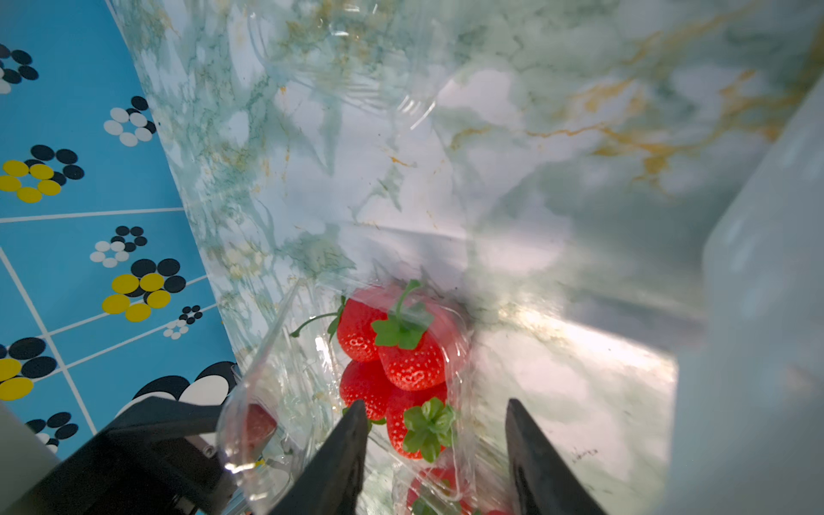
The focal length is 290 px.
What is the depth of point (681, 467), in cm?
9.8
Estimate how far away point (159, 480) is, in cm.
14.2
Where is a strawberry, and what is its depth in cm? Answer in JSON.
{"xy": [419, 413], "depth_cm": 13.4}
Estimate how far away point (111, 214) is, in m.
0.409
